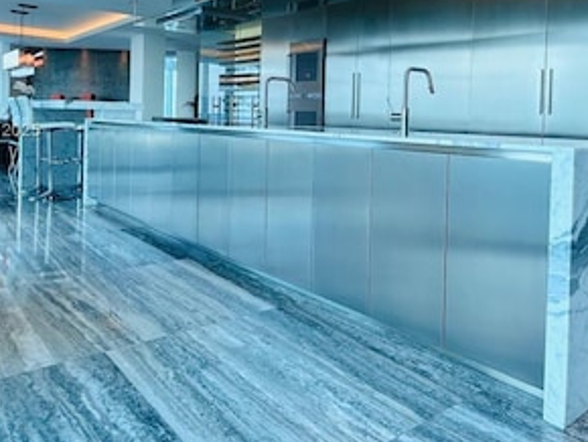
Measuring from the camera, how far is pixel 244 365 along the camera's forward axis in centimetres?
235

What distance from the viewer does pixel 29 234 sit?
16.5 feet

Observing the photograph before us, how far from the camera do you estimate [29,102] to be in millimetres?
7046

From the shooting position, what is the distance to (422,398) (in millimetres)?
1962

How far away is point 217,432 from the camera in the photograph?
1900 millimetres

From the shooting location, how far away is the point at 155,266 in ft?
12.8

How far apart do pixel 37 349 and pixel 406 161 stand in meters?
1.76

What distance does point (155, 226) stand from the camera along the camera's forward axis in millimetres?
4894

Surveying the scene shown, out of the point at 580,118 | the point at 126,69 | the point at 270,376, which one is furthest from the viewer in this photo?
the point at 126,69

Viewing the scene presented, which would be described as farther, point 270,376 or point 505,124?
point 505,124

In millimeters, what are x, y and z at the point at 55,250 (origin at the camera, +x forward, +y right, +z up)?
(4441, -1630, -146)

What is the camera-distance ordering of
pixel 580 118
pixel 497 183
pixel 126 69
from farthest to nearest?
pixel 126 69
pixel 580 118
pixel 497 183

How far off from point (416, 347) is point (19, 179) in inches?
235

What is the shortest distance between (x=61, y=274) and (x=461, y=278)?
2.70 meters

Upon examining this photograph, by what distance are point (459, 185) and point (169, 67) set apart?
13229 mm

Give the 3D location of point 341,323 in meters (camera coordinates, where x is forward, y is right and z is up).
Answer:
(2.71, 0.28, -0.50)

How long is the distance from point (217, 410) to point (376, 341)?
0.77 m

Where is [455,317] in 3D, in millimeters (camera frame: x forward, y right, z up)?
(2116, 689, -397)

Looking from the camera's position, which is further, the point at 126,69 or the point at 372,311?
the point at 126,69

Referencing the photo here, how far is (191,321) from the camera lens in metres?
2.88

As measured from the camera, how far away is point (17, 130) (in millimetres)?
7572

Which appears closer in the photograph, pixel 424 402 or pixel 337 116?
pixel 424 402

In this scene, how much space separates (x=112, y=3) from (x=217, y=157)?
6214mm
